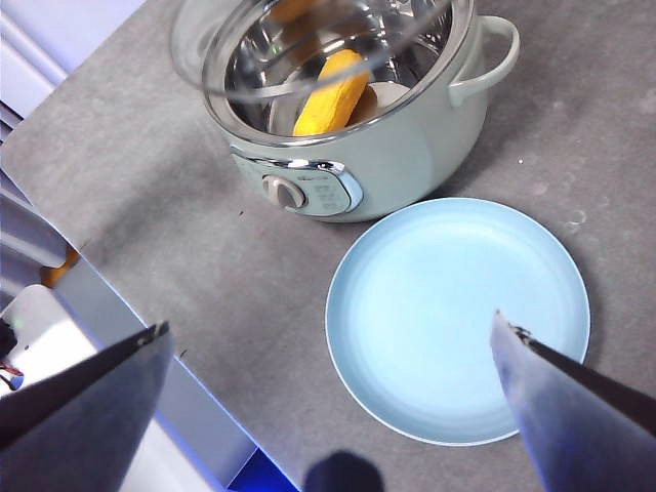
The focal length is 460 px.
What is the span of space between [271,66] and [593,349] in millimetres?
387

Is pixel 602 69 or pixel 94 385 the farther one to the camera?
pixel 602 69

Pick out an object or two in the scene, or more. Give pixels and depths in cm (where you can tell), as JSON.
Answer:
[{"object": "lid", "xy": [196, 46]}, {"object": "plate", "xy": [456, 319], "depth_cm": 37.4}, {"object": "steamer", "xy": [410, 144], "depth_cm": 35.5}, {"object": "yellow corn", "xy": [330, 94], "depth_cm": 42.4}]

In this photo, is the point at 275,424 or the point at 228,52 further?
the point at 228,52

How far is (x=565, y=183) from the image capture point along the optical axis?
405 mm

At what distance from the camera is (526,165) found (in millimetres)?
425

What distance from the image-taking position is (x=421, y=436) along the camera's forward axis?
66 millimetres

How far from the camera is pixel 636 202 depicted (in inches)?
14.91

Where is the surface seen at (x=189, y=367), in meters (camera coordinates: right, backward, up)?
(-0.139, -0.438, -0.116)

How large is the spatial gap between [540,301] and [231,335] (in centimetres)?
27.4

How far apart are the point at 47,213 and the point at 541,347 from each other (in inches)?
26.23

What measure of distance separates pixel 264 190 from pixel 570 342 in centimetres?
26.9

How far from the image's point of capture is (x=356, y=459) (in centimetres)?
35.2

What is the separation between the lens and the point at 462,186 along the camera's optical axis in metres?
0.436

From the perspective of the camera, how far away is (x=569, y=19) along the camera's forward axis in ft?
1.601

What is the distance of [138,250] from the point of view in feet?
1.731

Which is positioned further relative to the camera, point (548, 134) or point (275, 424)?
point (548, 134)

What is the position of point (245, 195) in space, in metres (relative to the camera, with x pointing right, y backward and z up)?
(-0.102, -0.518, 0.055)
